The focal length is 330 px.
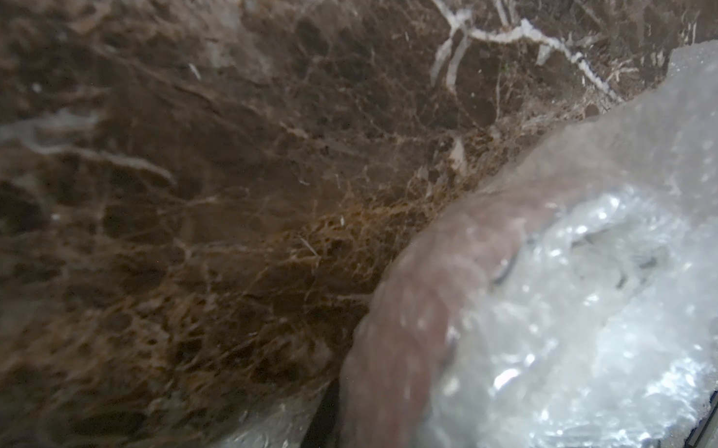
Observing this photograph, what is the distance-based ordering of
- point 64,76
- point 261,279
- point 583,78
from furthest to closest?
1. point 583,78
2. point 261,279
3. point 64,76

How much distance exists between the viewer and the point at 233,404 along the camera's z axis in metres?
0.10

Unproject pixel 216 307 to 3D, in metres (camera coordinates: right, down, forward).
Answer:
(-0.039, 0.021, 0.095)

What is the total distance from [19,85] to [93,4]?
0.02 m

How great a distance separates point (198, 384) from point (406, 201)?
0.08 meters

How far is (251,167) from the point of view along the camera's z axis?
9.4 centimetres

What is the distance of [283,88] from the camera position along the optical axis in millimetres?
95

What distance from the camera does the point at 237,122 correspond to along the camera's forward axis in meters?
0.09

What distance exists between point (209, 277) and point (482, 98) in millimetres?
121

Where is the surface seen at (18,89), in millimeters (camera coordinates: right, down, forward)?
(-68, -25, 71)

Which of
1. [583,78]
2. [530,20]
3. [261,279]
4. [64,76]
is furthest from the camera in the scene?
[583,78]

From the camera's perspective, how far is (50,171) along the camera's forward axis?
0.07 meters

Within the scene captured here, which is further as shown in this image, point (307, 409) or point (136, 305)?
point (307, 409)

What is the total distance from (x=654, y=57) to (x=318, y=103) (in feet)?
0.87

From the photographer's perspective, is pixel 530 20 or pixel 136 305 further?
pixel 530 20

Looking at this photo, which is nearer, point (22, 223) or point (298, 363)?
point (22, 223)

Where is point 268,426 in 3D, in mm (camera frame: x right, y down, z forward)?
(-27, 58, 106)

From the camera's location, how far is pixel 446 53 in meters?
0.12

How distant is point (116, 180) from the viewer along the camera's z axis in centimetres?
8.1

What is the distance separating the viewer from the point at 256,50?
3.58 inches

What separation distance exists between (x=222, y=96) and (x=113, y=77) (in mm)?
22

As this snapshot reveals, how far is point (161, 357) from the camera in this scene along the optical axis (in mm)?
90
